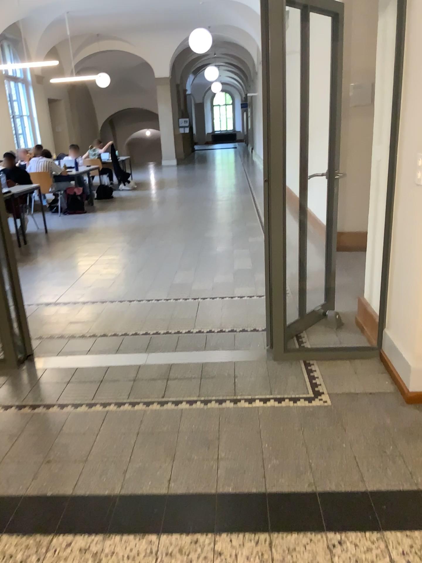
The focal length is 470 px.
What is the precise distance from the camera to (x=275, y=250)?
2.74m

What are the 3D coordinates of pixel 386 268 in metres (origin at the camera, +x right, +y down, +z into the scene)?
(1.05, -0.04, 2.79)

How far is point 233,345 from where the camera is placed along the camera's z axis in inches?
125

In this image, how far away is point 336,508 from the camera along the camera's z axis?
1797 millimetres

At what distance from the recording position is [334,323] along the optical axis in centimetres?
330

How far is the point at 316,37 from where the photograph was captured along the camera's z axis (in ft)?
10.8

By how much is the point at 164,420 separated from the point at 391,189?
5.85 feet

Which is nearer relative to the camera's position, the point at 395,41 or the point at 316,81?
the point at 395,41

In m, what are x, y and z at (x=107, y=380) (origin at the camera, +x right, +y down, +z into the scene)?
(-0.61, 0.63, 2.81)

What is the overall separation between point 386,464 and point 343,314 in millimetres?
1554

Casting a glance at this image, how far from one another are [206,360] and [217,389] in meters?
0.35

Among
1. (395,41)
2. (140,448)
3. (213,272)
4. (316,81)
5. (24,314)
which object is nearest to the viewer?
(140,448)

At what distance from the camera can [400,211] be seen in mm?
2539

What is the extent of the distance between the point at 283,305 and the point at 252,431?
88cm

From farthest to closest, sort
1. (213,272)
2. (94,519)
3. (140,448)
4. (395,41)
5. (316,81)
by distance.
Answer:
(213,272), (316,81), (395,41), (140,448), (94,519)

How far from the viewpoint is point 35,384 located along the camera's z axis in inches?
110

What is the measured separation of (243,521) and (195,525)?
7.2 inches

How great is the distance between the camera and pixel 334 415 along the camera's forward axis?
235cm

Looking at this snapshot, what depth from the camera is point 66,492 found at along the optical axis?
76.7 inches

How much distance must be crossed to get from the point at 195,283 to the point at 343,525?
2894 mm

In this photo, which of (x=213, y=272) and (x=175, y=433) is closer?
(x=175, y=433)

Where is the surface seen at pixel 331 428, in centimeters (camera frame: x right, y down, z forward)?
(59, 74, 226)

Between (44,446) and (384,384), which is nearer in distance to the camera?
(44,446)
